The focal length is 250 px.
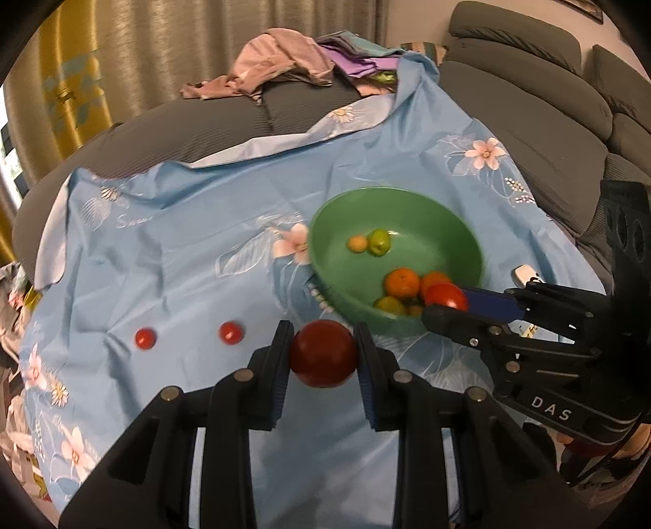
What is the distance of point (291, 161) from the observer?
530 millimetres

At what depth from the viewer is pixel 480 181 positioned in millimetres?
511

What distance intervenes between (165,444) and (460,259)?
33.5 centimetres

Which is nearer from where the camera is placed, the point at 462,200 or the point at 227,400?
the point at 227,400

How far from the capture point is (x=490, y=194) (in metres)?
0.477

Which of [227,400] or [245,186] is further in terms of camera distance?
[245,186]

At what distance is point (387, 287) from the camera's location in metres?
0.288

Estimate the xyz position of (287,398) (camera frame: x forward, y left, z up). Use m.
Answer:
(0.225, 0.040, -0.134)

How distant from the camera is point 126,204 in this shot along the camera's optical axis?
0.394 meters

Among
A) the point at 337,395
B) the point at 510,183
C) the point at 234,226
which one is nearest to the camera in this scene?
the point at 337,395

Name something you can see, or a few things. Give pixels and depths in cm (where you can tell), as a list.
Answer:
- dark red tomato (324, 353): 9.7 cm
- green bowl (326, 228): 30.7 cm
- blue floral cloth (183, 261): 33.5 cm
- grey sofa (529, 102)

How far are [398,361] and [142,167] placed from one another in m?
0.564

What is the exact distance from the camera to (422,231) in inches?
13.56

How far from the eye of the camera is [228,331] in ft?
0.835

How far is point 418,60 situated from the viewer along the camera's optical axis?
0.503 metres

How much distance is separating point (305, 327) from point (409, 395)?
5.6 cm

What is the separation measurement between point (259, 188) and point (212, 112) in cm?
23.5

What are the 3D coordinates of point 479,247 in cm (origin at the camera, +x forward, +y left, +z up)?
(25.2, -17.9, 2.2)
